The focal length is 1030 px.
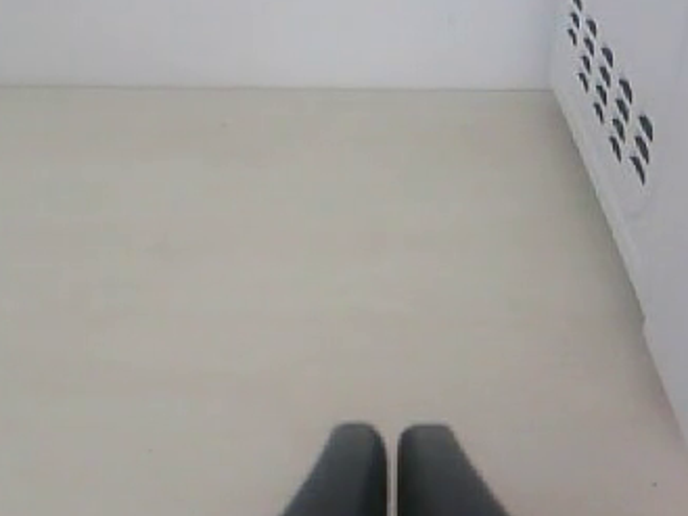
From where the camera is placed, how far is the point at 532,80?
665 mm

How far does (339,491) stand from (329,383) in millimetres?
332

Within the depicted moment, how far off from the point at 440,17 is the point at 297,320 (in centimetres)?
26.3

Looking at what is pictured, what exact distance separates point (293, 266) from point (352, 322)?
0.055 metres

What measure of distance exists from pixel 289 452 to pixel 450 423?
0.065m

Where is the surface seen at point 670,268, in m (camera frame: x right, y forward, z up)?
(0.132, 0.411, -0.004)

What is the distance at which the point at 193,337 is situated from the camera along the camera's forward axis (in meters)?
0.455

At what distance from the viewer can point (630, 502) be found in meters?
0.367

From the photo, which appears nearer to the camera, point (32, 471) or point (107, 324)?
point (32, 471)

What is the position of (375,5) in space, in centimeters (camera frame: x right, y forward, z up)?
(2.0, 63.5, 15.6)

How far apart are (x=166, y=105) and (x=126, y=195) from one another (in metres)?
0.115

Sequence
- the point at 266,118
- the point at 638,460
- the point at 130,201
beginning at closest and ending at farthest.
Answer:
the point at 638,460 → the point at 130,201 → the point at 266,118

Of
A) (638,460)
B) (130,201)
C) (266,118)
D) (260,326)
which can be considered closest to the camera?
(638,460)

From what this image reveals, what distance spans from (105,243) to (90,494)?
0.571 feet

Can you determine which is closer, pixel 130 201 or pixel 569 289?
pixel 569 289

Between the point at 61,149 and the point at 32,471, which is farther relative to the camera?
the point at 61,149

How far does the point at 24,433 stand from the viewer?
15.92 inches

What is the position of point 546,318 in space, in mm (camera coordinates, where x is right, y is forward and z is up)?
(93, 465, -28)

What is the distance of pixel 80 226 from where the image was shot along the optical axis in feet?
1.754

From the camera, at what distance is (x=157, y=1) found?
0.635 meters

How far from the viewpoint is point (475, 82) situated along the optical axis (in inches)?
26.25

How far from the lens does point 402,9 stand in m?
0.637

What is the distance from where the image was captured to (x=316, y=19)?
2.102 feet
